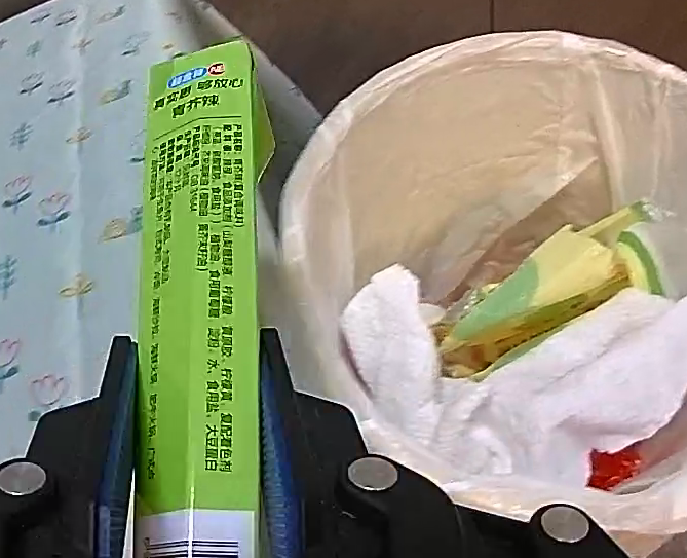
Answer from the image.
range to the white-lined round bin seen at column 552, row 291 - 31.8 centimeters.
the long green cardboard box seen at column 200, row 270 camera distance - 11.6 centimeters.
